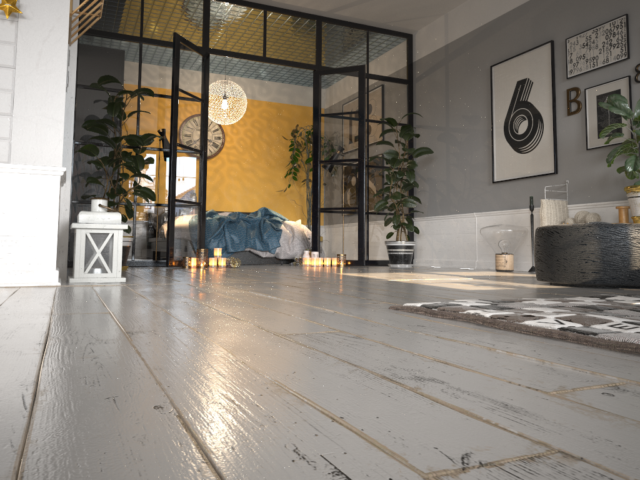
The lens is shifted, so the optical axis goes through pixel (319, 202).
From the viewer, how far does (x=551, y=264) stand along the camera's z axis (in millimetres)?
3072

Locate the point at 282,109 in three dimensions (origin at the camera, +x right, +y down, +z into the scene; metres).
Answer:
(-0.62, -1.55, 9.26)

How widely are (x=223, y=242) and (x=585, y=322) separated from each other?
211 inches

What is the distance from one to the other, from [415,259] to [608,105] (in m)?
3.35

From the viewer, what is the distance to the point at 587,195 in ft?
15.4

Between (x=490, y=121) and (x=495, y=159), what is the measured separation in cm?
43

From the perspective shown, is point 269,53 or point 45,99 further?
point 269,53

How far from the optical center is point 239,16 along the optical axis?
20.5 ft

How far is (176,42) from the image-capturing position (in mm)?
5463

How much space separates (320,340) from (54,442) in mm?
692

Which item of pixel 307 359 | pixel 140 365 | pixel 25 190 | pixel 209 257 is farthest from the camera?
pixel 209 257

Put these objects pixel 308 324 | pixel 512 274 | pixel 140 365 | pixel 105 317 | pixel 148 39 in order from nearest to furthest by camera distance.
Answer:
pixel 140 365 → pixel 308 324 → pixel 105 317 → pixel 512 274 → pixel 148 39

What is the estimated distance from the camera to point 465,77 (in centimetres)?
621

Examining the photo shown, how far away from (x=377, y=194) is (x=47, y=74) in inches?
166

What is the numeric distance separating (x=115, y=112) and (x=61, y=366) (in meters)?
4.56

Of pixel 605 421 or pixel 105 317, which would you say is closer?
pixel 605 421

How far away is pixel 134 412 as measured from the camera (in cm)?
64

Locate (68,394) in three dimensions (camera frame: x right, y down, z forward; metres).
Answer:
(-0.33, 0.25, 0.72)

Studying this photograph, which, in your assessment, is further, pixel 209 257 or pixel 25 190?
pixel 209 257

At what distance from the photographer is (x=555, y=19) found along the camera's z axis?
5079 mm

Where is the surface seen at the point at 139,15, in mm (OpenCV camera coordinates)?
(-1891, -1946, 5778)

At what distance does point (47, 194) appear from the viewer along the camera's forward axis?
2.78 meters

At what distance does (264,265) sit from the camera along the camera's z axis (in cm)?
631
